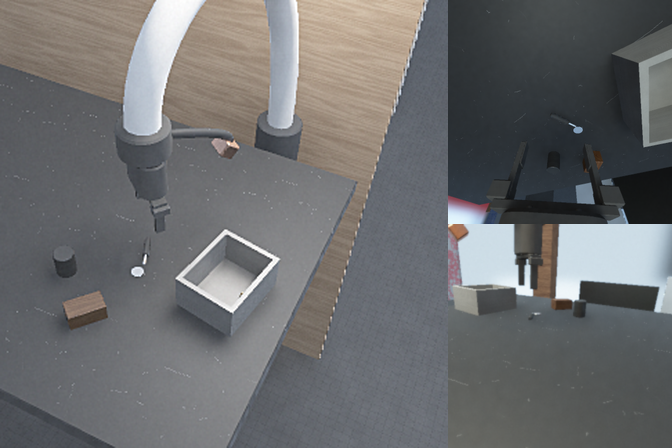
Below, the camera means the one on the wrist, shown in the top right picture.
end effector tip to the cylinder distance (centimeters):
12.9
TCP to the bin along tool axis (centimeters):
6.7
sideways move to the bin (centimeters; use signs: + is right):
+15.1
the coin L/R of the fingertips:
right
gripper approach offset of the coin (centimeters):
6.8
